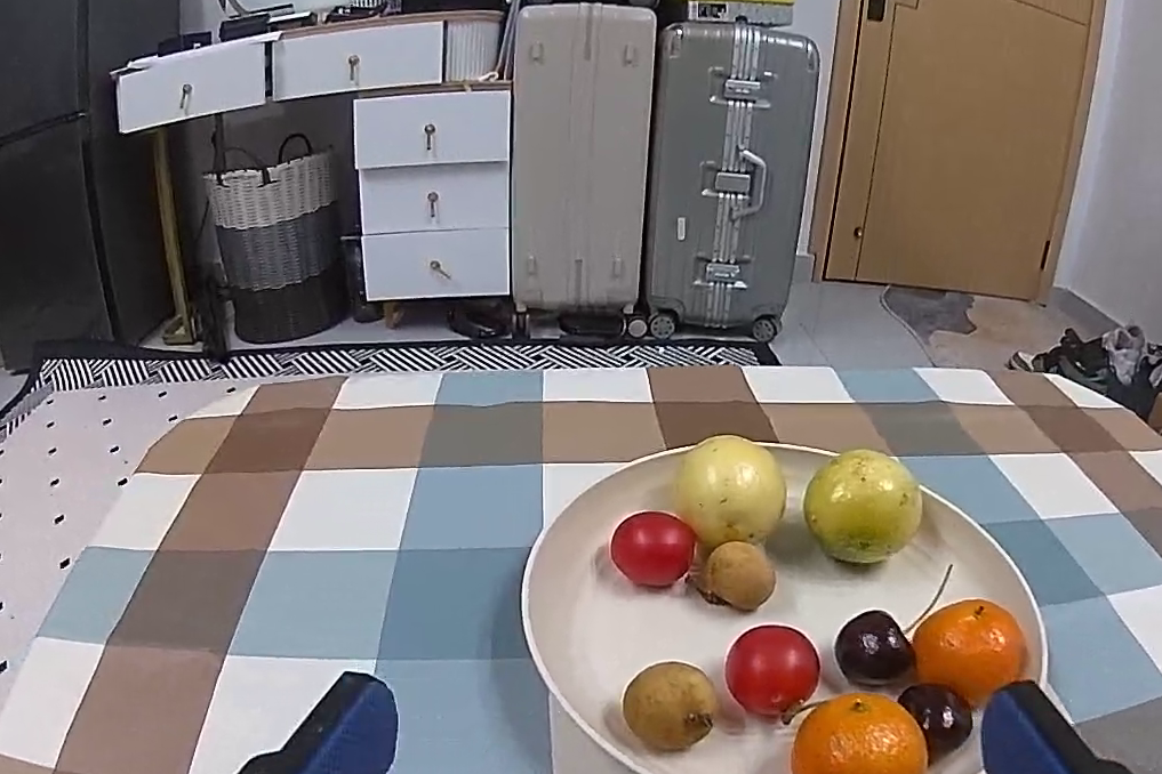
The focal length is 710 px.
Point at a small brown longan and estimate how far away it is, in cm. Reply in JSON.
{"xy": [735, 573], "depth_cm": 30.4}
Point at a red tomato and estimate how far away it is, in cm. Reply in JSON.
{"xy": [650, 547], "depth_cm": 31.0}
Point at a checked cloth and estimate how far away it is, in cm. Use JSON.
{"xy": [306, 562], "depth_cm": 31.5}
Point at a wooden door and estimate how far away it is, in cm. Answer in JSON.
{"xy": [969, 25], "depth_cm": 205.7}
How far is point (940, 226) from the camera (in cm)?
248.4
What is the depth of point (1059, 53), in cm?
213.0
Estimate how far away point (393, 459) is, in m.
0.40
